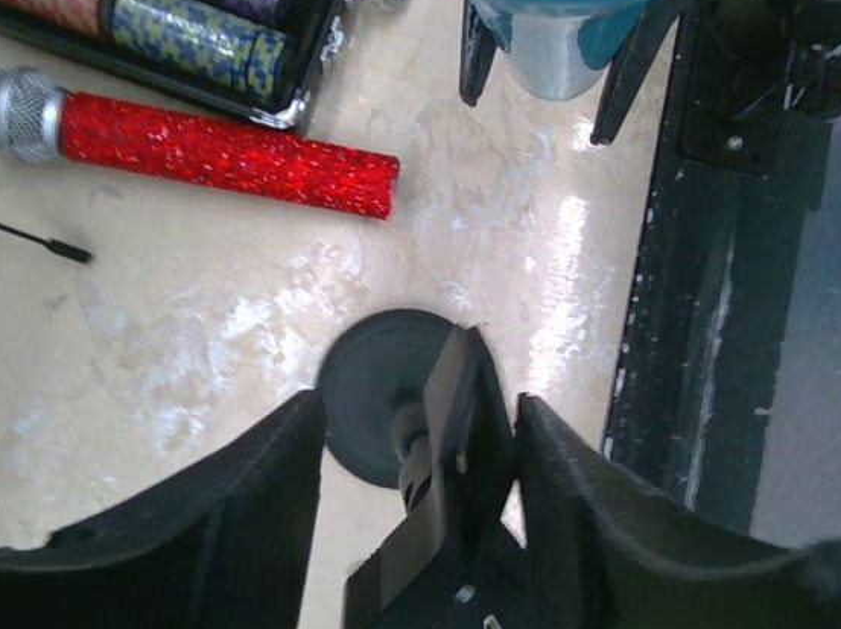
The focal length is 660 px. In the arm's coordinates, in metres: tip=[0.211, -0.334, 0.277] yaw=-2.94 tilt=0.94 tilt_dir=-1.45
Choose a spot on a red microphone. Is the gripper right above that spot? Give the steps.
Red microphone: at (209, 149)
Where the gripper would land: (385, 377)
Gap right in the picture ≈ -0.101 m
Gap up in the picture ≈ 0.125 m
Picture right, in the arm's axes = (cos(yaw), sin(yaw)) = (cos(-2.94), sin(-2.94)) = (-0.980, -0.200)
Picture up, in the arm's axes = (-sin(yaw), cos(yaw)) = (0.200, -0.980)
Move = gap right × picture right + gap up × picture up = -0.101 × (-0.980, -0.200) + 0.125 × (0.200, -0.980) = (0.124, -0.102) m
Goal = tip + move = (0.211, -0.334) + (0.124, -0.102) = (0.335, -0.436) m
Distance to move = √(0.124² + (-0.102)²) = 0.161 m
Lined up (within 0.02 m)? 0.161 ≥ 0.02, so no
